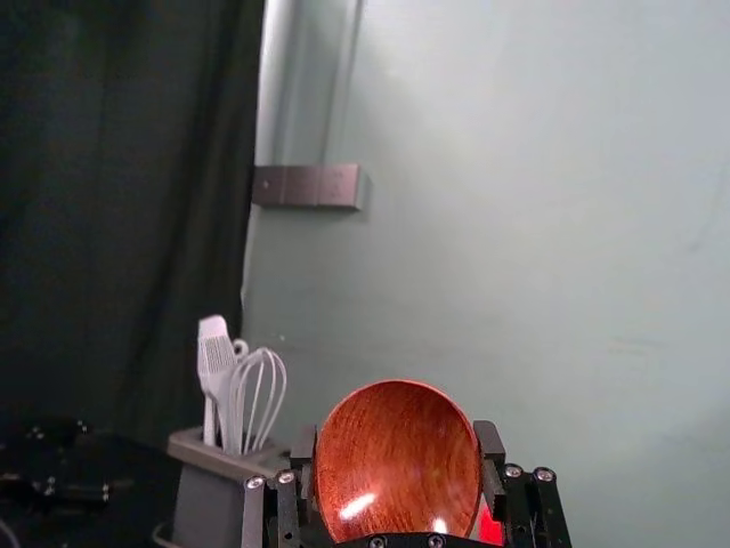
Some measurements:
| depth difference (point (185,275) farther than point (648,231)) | 8.5 inches |
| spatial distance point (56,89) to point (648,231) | 39.2 inches |
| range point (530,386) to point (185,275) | 27.7 inches |
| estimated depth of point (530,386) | 30.6 inches |
